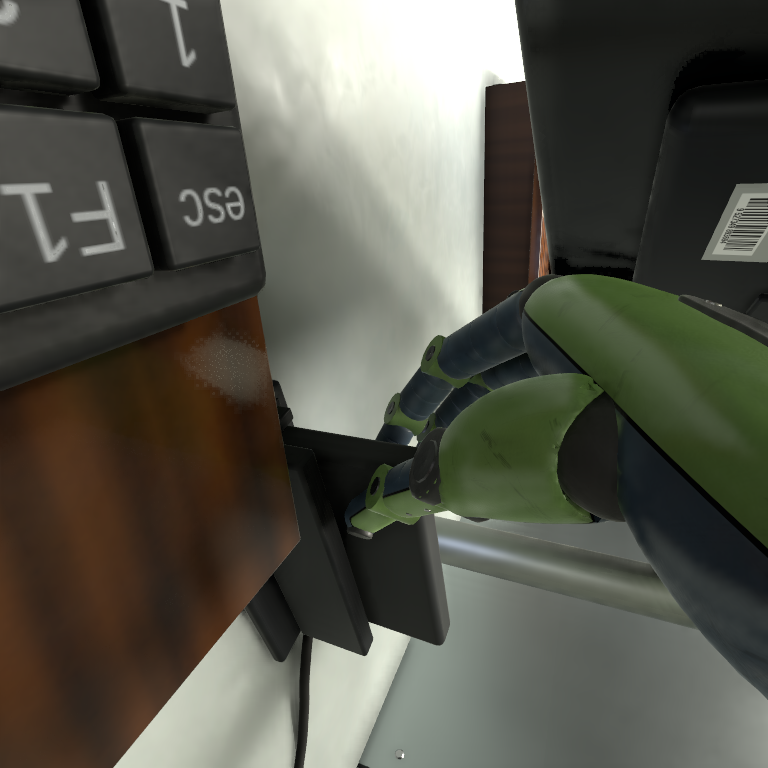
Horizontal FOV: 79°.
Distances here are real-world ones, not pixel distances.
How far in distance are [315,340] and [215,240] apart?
0.20m

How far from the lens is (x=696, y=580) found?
56mm

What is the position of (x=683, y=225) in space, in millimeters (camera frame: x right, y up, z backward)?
(156, 83, -244)

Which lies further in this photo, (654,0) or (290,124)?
(290,124)

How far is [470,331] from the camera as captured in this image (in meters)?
0.15

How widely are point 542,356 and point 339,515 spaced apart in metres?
0.13

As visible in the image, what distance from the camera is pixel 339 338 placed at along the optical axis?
292 mm

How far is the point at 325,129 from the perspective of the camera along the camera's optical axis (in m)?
0.25

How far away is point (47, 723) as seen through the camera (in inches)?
2.77

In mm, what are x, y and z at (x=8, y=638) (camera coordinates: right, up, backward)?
(-51, -35, -64)

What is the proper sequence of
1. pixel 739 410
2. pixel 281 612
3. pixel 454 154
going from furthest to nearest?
1. pixel 454 154
2. pixel 281 612
3. pixel 739 410

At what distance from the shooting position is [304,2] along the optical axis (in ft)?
0.74

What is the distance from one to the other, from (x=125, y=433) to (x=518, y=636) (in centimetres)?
52.1

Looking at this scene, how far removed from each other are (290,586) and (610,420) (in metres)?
0.20

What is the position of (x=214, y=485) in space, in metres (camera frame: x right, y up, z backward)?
(-0.035, -0.021, -0.098)

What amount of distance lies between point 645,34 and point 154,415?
0.702ft

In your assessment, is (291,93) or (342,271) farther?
(342,271)

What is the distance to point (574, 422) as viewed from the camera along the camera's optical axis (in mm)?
79

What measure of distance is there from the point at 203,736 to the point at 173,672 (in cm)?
16.4

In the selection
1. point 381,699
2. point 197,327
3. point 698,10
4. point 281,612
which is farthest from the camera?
point 381,699

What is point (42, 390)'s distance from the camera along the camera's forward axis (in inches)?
2.56

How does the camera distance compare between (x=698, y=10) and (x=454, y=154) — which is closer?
(x=698, y=10)

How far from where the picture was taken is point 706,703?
0.42 m
